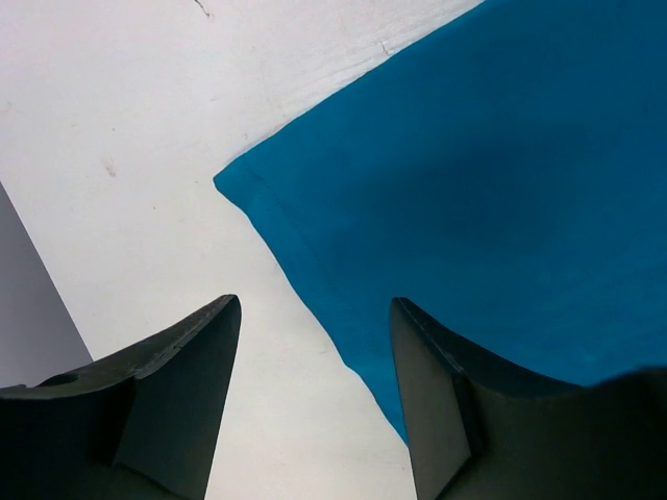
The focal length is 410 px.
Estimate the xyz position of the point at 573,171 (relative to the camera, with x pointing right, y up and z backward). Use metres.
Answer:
(0.093, 0.032, -0.154)

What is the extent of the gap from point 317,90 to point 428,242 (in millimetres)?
83

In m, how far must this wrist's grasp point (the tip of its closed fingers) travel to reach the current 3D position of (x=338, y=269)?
0.058

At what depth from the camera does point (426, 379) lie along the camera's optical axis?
9.8cm

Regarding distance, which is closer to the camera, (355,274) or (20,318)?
(355,274)

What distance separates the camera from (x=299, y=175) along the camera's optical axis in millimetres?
194

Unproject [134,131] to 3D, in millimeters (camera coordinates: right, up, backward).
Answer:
(-105, 67, -218)

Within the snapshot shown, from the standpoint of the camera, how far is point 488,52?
5.89 inches

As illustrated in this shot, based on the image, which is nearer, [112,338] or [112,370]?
[112,370]

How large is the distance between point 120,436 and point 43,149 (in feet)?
0.815

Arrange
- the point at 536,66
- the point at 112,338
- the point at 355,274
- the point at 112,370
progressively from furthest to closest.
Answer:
1. the point at 112,338
2. the point at 355,274
3. the point at 536,66
4. the point at 112,370

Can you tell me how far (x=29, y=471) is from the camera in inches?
1.98

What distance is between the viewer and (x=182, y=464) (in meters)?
0.095

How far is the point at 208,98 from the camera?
7.72 inches

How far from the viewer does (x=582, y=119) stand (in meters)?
0.147

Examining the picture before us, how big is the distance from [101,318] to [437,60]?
0.885 ft

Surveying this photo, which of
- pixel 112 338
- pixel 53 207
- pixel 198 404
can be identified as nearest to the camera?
pixel 198 404

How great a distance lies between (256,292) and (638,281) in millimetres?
178

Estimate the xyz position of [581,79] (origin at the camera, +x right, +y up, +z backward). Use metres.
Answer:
(0.090, 0.063, -0.143)

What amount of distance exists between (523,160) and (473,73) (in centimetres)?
3.9

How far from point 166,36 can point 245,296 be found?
5.41 inches

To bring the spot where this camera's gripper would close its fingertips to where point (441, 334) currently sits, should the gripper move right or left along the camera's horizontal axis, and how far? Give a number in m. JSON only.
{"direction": "right", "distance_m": 0.034}

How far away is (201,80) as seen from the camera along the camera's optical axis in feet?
0.637

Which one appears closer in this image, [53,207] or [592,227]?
[592,227]

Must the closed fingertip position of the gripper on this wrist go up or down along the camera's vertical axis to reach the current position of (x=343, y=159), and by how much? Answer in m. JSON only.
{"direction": "up", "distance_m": 0.060}

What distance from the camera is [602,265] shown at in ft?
0.532

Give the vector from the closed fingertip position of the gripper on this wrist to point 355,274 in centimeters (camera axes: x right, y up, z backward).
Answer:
(1.9, 0.8, -5.4)
